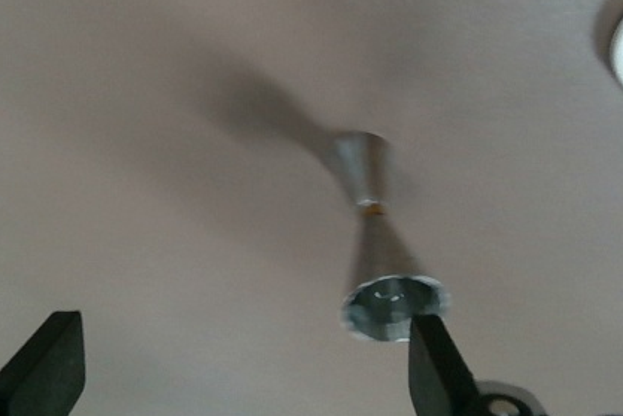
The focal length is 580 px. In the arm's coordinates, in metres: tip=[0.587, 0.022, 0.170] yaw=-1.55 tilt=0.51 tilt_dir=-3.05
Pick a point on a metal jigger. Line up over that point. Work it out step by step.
Metal jigger: pixel (391, 290)
Spot straight below the gripper: (246, 58)
Offset right in the image ≈ 0.066 m
Offset up in the image ≈ -0.079 m
Image right, in the arm's axes = (cos(yaw), sin(yaw)) = (cos(-1.55), sin(-1.55)) = (0.021, -1.000)
Image up, in the arm's axes = (-sin(yaw), cos(yaw)) = (1.000, 0.021)
Move = offset right × image right + offset up × image up = 0.066 × (0.021, -1.000) + (-0.079) × (1.000, 0.021) = (-0.078, -0.068) m
New position = tip + move = (0.587, 0.022) + (-0.078, -0.068) = (0.509, -0.046) m
Distance to move = √((-0.078)² + (-0.068)²) = 0.103 m
Lined up already (within 0.02 m)? 0.103 ≥ 0.02, so no
